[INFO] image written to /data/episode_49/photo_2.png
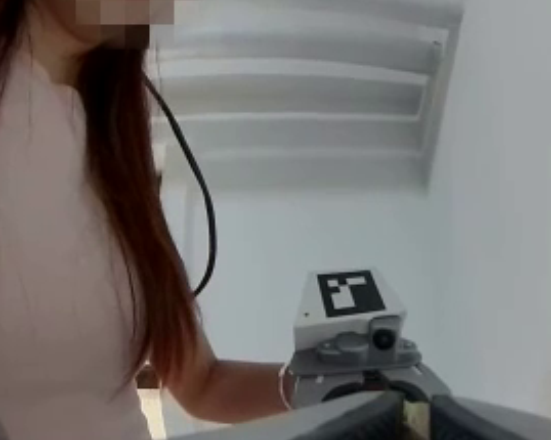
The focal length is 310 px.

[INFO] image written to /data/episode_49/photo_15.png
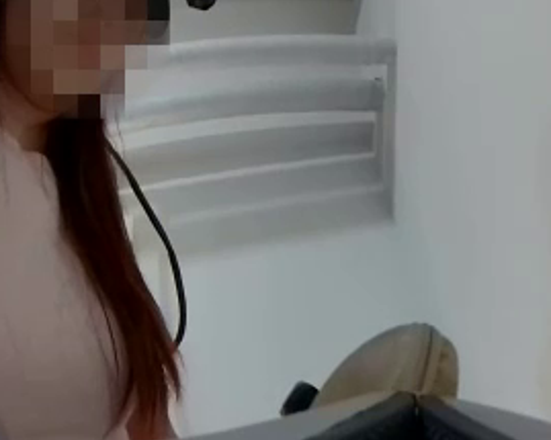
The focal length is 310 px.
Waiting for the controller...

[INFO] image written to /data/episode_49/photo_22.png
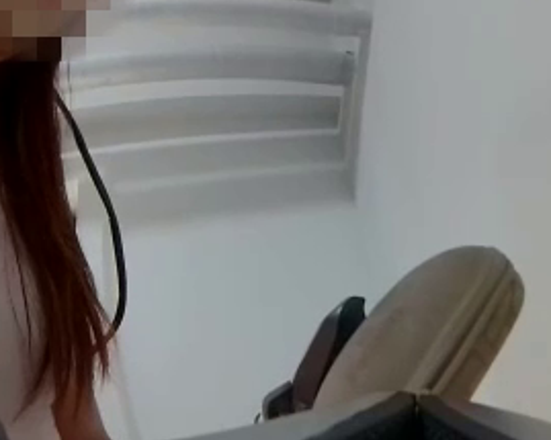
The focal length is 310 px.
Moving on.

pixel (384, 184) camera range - 0.95 metres
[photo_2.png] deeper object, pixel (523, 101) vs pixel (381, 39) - pixel (381, 39)
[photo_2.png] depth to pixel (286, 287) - 1.16 metres
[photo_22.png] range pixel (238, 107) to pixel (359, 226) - 0.70 metres
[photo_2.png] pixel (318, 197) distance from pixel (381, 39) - 0.64 metres
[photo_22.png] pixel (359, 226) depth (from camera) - 1.22 metres
